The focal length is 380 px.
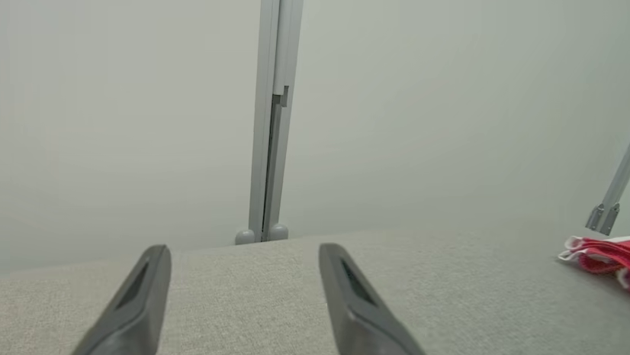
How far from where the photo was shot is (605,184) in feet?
3.725

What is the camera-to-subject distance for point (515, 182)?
988 mm

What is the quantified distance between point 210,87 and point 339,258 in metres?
0.548

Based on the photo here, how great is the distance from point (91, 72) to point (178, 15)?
0.149 m

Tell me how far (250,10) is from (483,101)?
1.731ft

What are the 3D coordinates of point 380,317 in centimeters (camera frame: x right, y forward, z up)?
(1.3, 7.8, -2.8)

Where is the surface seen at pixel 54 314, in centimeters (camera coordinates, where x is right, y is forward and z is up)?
(-19.5, 25.2, -10.4)

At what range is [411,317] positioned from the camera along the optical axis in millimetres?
307

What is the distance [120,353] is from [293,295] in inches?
10.25

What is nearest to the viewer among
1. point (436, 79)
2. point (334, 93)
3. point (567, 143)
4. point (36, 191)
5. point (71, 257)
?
point (36, 191)

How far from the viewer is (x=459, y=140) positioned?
2.846 feet

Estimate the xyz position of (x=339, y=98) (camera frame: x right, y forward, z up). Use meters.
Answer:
(0.043, 0.713, 0.142)

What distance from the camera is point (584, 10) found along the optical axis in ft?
2.899

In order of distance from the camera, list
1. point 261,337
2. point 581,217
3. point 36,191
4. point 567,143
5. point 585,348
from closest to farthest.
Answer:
point 261,337
point 585,348
point 36,191
point 567,143
point 581,217

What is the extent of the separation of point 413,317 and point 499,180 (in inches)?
29.55

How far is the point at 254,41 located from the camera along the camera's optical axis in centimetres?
60.3

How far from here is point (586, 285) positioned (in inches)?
15.86

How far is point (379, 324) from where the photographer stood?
7.6 cm

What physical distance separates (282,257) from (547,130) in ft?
2.737

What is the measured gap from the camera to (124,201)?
586 mm

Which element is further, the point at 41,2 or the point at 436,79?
the point at 436,79

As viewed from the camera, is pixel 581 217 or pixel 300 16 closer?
pixel 300 16

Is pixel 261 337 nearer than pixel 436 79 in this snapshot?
Yes
